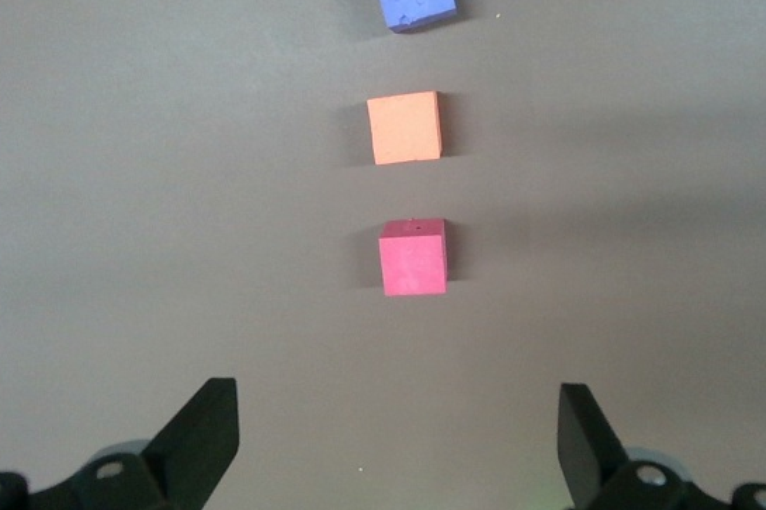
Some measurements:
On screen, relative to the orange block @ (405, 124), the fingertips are lower.
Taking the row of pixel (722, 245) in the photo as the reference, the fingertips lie below it.
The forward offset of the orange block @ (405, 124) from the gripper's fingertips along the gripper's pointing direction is 33.1 centimetres.
